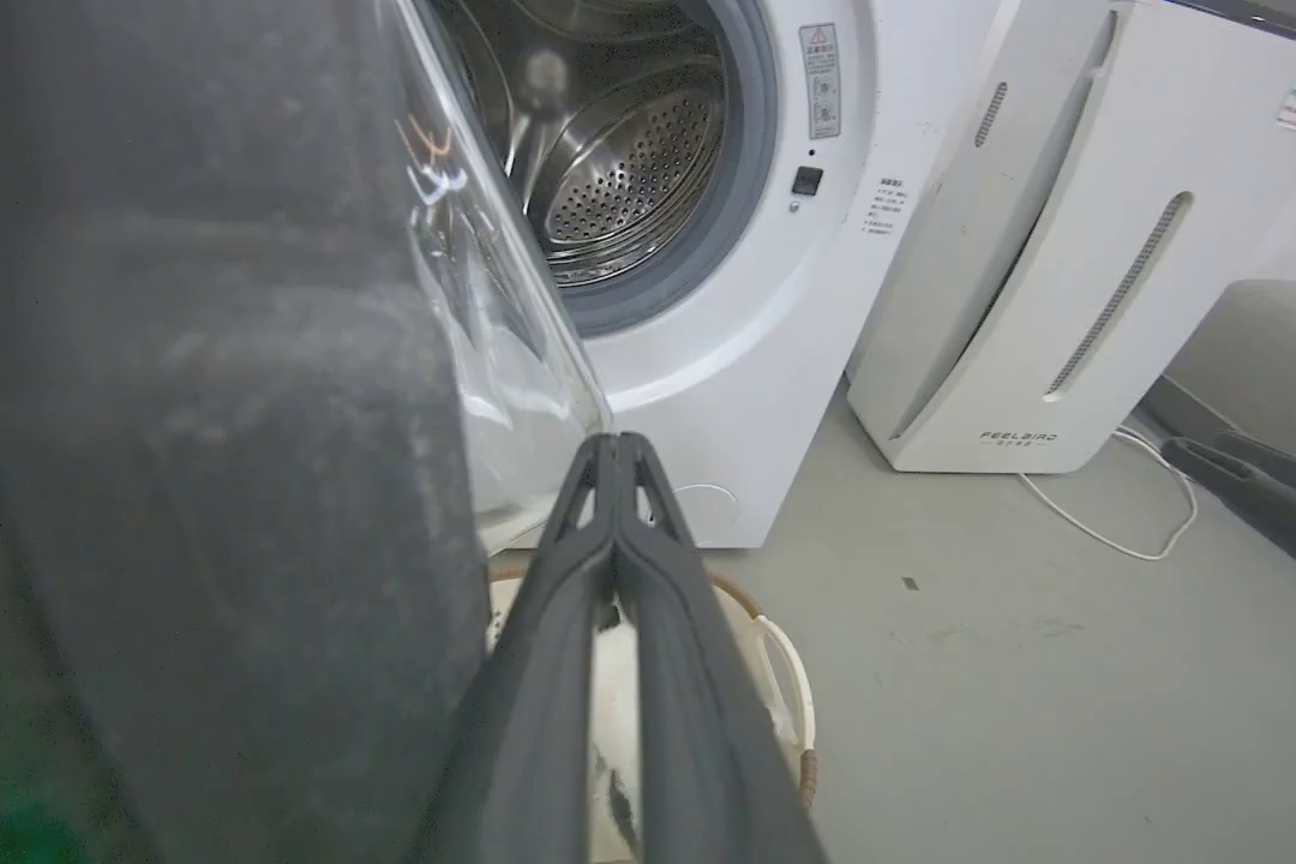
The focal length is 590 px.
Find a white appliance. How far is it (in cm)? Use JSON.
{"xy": [1066, 240], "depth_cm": 69.9}
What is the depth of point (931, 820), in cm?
55.0
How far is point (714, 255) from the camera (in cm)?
51.3
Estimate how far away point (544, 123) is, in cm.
76.4
